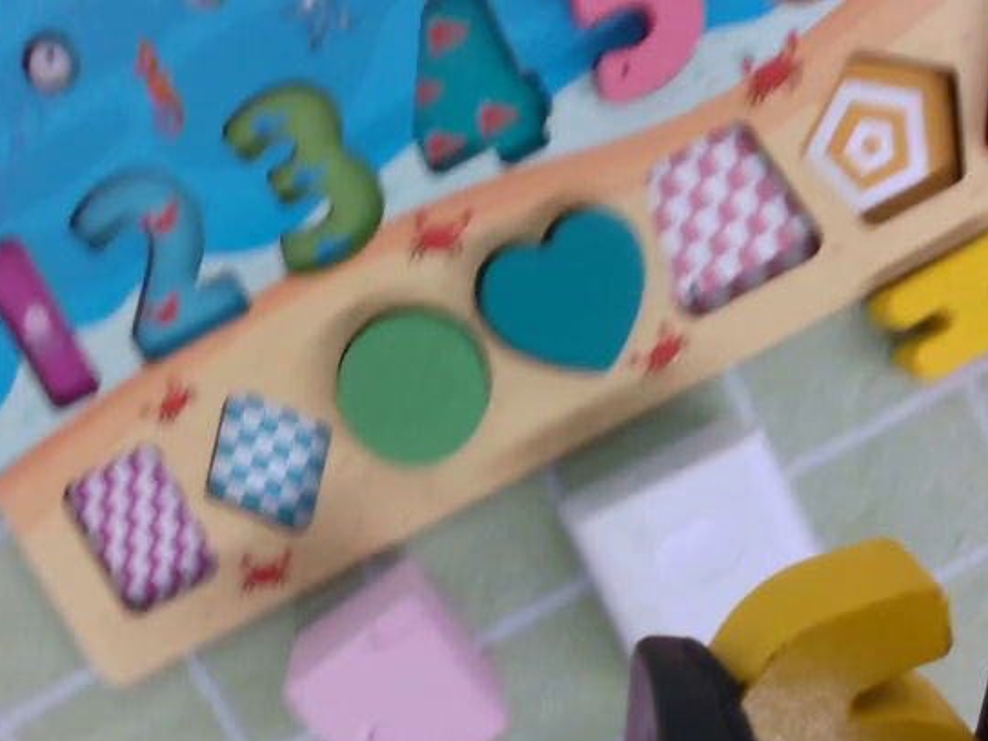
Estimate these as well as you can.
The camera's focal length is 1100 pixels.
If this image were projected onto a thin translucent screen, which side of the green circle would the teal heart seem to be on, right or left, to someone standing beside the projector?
right
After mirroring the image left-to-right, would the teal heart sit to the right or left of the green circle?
left
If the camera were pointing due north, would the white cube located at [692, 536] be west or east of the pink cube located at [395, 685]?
east
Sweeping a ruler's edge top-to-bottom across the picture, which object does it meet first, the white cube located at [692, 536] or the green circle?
the green circle
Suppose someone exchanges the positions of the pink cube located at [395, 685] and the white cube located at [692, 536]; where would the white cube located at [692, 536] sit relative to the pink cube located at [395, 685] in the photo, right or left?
left
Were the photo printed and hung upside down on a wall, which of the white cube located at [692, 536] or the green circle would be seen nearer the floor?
the green circle
